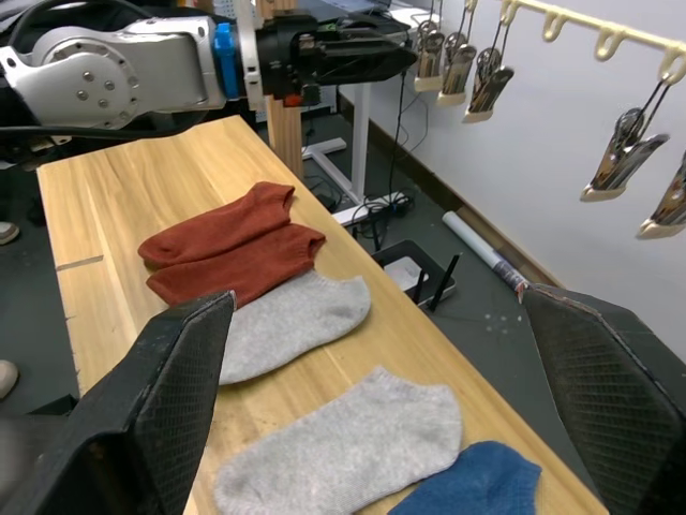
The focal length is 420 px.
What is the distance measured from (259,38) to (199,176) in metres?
0.319

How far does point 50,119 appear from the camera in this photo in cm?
25.9

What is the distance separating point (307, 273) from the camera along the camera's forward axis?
1.434 feet

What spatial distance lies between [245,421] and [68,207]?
0.379 m

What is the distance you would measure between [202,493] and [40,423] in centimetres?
19.3

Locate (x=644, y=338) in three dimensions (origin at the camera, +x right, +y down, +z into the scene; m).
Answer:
(0.052, 0.015, 0.070)

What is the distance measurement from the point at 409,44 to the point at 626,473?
29.8cm

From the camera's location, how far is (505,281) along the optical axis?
1.252 m

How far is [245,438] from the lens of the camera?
32.3 cm

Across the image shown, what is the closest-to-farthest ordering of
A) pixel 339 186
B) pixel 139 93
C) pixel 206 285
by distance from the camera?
1. pixel 139 93
2. pixel 206 285
3. pixel 339 186

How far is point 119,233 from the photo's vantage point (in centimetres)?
49.0

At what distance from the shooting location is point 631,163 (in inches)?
8.55

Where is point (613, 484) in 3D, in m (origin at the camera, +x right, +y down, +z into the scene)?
(0.047, 0.040, 0.071)

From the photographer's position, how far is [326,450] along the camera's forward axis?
1.017 feet

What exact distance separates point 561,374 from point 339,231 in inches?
16.21

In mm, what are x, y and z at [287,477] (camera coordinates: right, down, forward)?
(-38, 160, 294)

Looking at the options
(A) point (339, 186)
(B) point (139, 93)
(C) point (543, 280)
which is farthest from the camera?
(A) point (339, 186)

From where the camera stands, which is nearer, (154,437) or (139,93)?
(154,437)

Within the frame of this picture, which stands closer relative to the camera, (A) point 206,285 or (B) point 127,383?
(B) point 127,383

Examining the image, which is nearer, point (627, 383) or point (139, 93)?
point (627, 383)

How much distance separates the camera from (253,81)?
0.300 metres

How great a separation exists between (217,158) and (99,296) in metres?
0.270

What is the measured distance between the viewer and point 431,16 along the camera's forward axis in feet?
3.875
